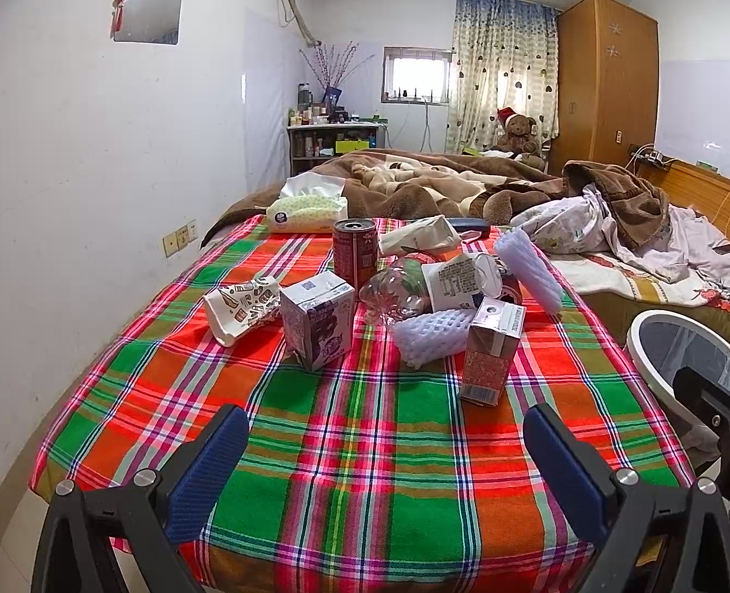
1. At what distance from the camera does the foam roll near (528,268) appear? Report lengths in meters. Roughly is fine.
0.32 m
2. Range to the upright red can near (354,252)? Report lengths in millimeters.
355 mm
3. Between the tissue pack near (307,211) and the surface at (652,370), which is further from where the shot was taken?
The tissue pack near (307,211)
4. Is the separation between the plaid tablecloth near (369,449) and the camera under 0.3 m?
Yes
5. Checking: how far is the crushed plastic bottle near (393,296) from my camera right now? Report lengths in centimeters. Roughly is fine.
31 cm
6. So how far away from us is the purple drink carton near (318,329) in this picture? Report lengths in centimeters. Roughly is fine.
26 cm
